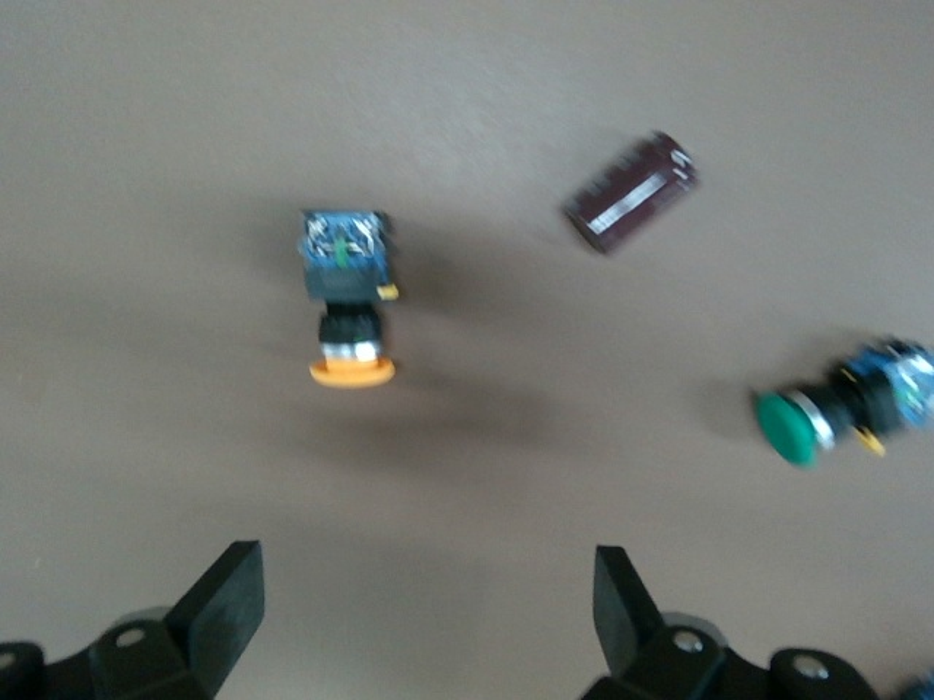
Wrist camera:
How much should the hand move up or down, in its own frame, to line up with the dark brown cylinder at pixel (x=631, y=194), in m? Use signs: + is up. 0.117
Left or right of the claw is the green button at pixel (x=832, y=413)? right
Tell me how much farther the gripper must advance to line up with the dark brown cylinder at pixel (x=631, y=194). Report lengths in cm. 9.0
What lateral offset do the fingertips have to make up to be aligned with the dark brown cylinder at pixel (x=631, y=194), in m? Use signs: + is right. 0.080
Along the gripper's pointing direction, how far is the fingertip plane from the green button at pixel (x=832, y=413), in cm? 10.5
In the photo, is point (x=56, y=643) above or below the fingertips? below
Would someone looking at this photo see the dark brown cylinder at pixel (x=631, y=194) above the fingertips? yes
